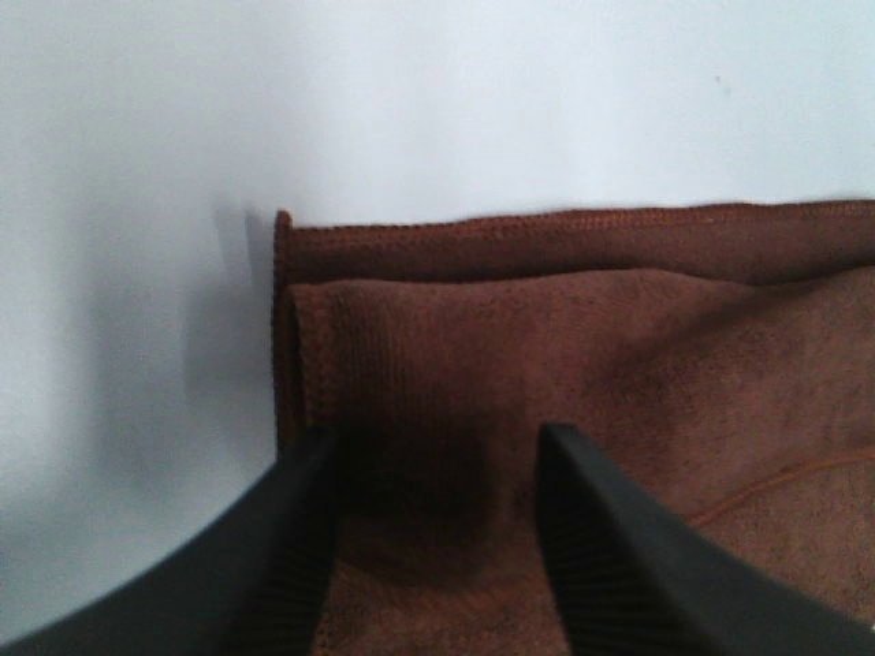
> Should the jaws be shifted right to match up with the cloth located at (700,335)?
Yes
> tcp to the cloth located at (700,335) along the approach axis, how far
Use a full sentence.
Along the gripper's pointing direction, the cloth located at (700,335) lies ahead of the fingertips by 5.8cm.
